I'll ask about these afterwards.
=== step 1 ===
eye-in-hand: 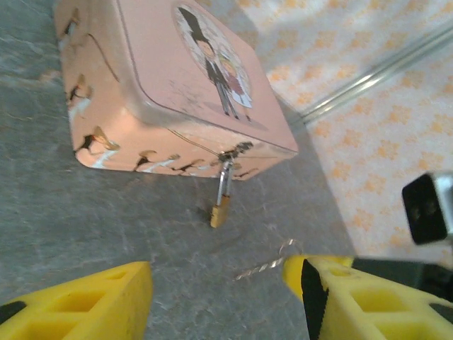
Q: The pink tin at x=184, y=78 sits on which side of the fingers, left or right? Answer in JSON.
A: {"value": "left"}
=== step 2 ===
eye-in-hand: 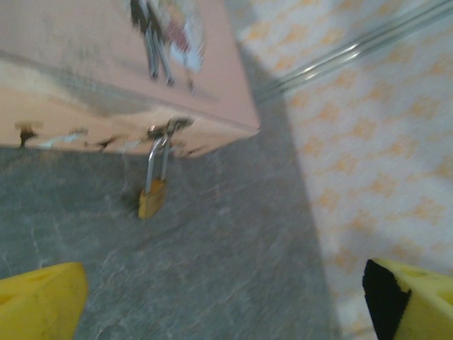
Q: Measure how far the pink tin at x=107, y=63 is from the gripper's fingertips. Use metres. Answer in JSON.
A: {"value_m": 0.120}
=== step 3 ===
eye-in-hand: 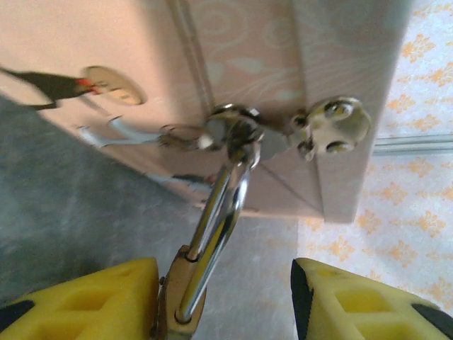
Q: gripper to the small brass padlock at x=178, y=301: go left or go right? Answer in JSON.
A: {"value": "left"}
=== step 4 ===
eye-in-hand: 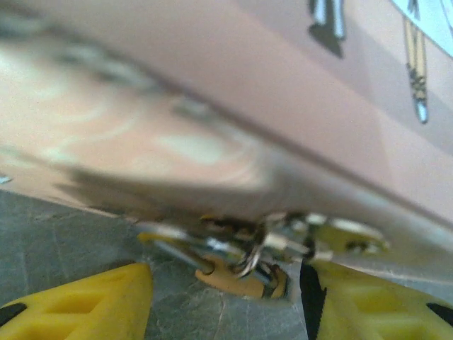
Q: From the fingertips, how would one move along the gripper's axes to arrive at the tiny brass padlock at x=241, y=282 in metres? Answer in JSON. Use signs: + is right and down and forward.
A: {"right_m": 0.005, "down_m": 0.001, "forward_m": -0.003}
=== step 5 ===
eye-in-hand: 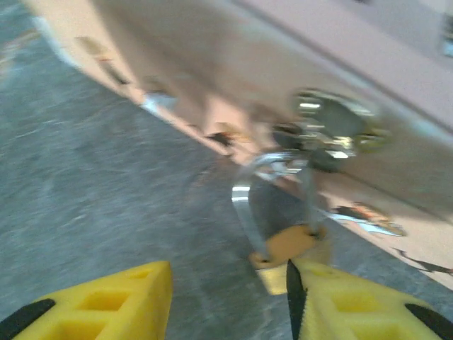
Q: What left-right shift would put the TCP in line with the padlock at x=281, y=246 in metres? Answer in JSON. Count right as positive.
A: {"right_m": 0.021}
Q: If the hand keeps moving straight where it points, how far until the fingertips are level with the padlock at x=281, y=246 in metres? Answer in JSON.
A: {"value_m": 0.013}
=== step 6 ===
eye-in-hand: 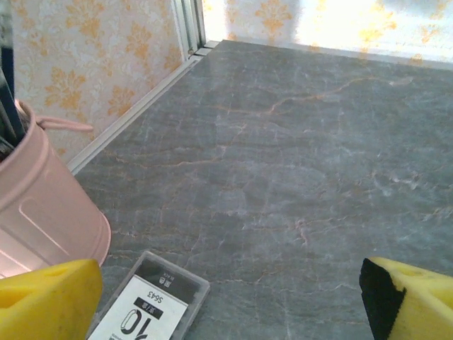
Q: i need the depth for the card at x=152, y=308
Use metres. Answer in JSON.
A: {"value_m": 0.177}
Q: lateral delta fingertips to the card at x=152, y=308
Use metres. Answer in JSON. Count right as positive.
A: {"right_m": -0.047}
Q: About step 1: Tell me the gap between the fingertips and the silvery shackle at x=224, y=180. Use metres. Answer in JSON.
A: {"value_m": 0.186}
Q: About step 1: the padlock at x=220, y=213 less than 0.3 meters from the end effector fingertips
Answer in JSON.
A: {"value": true}
